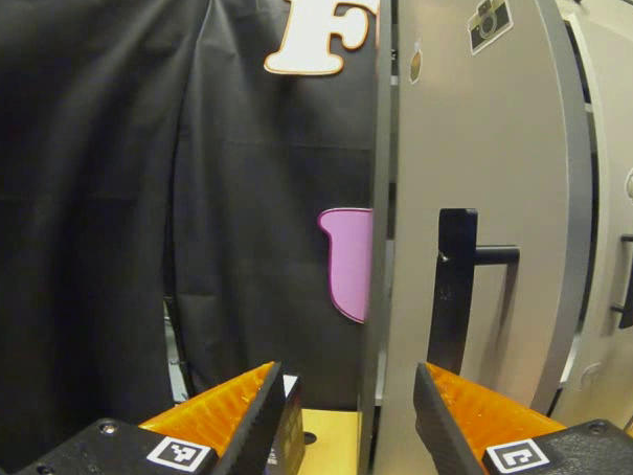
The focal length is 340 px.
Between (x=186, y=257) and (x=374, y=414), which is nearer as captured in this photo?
(x=374, y=414)

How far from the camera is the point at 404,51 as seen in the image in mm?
314

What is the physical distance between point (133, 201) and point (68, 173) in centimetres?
15.8

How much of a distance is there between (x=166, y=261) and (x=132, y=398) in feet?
1.109

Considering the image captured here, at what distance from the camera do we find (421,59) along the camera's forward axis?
10.51 inches

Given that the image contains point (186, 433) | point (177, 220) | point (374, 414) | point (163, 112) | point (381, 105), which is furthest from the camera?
point (177, 220)

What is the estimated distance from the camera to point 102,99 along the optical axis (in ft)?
1.332

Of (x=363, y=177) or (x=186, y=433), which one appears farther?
(x=363, y=177)

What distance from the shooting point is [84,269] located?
1.445 feet

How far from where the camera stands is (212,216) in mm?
677

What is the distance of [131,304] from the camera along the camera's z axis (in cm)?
54.4

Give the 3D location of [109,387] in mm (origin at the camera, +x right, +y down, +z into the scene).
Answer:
(-394, 318, 477)

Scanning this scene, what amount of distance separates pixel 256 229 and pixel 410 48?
51.5 centimetres

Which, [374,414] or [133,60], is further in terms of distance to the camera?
[133,60]

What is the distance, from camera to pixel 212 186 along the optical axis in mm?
674

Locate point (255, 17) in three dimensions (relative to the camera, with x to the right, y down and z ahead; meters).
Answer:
(-0.168, -0.605, 0.645)

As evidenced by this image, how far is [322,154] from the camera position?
674 millimetres

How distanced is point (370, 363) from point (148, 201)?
48.5 cm

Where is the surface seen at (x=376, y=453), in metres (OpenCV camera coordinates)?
(0.078, 0.377, 0.407)

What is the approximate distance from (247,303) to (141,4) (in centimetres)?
74.6

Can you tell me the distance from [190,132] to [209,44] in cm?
26.2

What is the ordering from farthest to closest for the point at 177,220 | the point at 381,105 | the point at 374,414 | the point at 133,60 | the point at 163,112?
the point at 177,220
the point at 163,112
the point at 133,60
the point at 374,414
the point at 381,105

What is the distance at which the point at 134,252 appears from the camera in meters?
0.546
